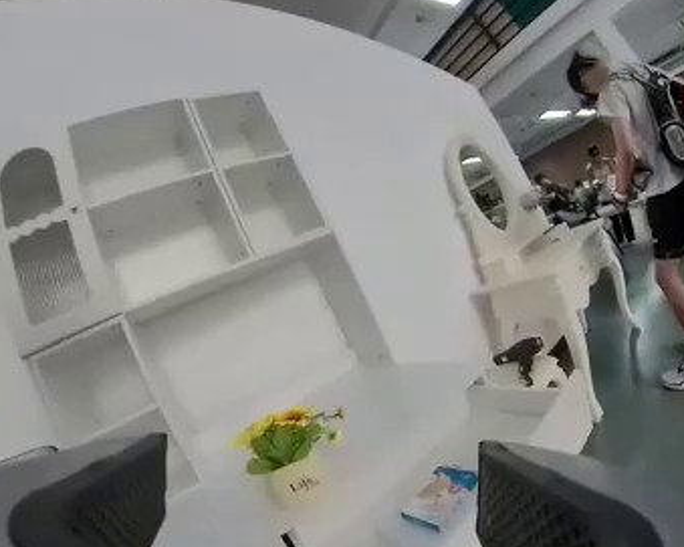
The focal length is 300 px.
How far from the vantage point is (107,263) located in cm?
88.1

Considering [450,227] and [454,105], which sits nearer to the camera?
[450,227]

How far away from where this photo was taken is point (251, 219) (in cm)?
117.1

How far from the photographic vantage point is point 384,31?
16.064ft

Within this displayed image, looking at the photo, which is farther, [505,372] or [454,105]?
[454,105]

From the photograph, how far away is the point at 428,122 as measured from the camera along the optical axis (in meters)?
1.791

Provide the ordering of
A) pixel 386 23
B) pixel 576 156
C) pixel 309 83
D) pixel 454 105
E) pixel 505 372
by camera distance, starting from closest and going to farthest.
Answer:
pixel 505 372
pixel 309 83
pixel 454 105
pixel 386 23
pixel 576 156

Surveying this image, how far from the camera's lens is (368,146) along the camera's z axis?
150.5 centimetres

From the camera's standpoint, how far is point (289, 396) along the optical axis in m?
1.047

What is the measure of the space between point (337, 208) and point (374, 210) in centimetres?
18.7

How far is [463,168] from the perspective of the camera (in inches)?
72.45

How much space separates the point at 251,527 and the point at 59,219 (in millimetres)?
889

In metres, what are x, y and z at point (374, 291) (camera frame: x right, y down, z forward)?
(0.138, 0.076, 1.301)

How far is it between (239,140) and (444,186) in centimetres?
112.0

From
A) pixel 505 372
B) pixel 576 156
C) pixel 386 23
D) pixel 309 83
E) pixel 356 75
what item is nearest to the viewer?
pixel 505 372

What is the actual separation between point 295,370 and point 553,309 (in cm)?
113.9

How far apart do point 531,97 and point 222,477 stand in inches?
216.59

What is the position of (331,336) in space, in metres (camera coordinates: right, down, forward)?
(-0.039, 0.253, 1.215)

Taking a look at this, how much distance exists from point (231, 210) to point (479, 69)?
4330 mm

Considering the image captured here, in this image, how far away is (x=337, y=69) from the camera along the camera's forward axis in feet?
5.197

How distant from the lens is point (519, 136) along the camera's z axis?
556.7 centimetres

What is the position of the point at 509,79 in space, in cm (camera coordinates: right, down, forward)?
(210.0, -242.5, 329.2)

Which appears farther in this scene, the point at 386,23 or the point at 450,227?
the point at 386,23
